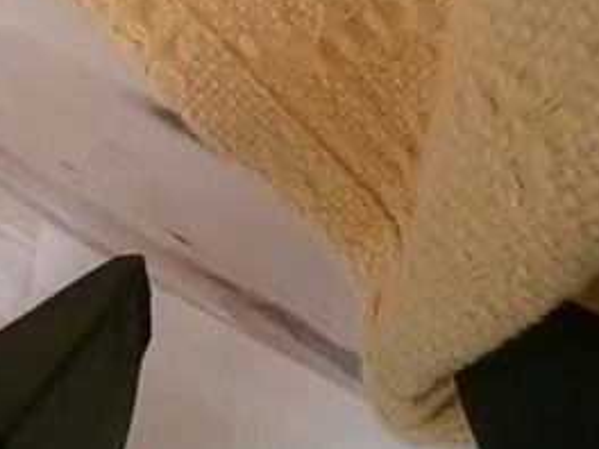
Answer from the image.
Input: i need the depth for point (271, 404)
a. 101 mm b. 171 mm c. 59 mm
Output: b
Input: Say whether point (275, 241) is located less than 300 mm from the camera that shot this.
a. No b. Yes
Output: b
Input: How far does the camera sit from point (255, 309)?
a. 104 mm b. 250 mm c. 161 mm
Output: c
Input: How far does point (180, 420) lie from the point of view of this shot?
a. 872 mm b. 86 mm c. 403 mm d. 186 mm
Output: d
Input: Point (271, 404) from point (275, 241), distance?
a. 42 mm b. 19 mm c. 9 mm d. 4 mm
Output: a
Input: Estimate the camera's range to point (554, 420).
a. 82 mm b. 559 mm c. 295 mm d. 155 mm
Output: a
Input: Work out how far point (400, 171) is from the camera's viewpoint.
a. 68 mm b. 130 mm
Output: b
